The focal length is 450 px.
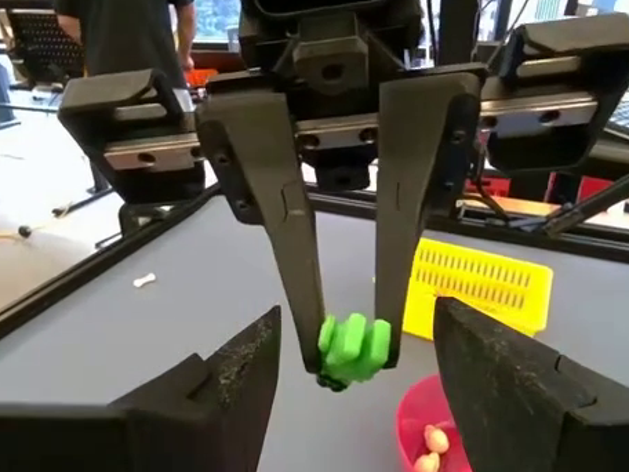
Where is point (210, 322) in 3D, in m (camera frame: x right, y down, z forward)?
(-0.110, 0.091, 0.469)

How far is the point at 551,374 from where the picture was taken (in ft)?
0.22

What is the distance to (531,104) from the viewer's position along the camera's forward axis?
5.75 inches

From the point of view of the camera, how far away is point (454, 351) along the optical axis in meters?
0.09

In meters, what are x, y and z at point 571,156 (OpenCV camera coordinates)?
(0.093, -0.029, 0.162)

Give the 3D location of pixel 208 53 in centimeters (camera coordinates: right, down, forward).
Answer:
(-57.5, -99.3, 242.8)

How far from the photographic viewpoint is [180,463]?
47 mm

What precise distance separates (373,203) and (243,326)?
0.33m

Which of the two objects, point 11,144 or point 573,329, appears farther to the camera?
point 11,144

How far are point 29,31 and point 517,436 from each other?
2782 millimetres

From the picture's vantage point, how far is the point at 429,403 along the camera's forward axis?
0.34 meters

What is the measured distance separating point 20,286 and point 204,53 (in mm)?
1513

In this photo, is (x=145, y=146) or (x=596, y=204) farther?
(x=596, y=204)

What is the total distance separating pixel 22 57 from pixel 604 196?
2.72 meters

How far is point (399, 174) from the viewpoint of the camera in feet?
0.43

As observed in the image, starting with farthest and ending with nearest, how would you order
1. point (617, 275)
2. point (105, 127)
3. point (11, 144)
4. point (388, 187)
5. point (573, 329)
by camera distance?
point (11, 144), point (617, 275), point (573, 329), point (105, 127), point (388, 187)

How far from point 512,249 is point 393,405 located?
34.3 centimetres

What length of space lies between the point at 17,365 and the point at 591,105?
48.0 cm

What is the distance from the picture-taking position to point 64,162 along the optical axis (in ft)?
12.05

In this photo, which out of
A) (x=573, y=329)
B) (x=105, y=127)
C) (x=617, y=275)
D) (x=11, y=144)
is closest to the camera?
(x=105, y=127)

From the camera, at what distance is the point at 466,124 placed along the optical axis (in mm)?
135

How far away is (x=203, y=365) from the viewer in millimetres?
70
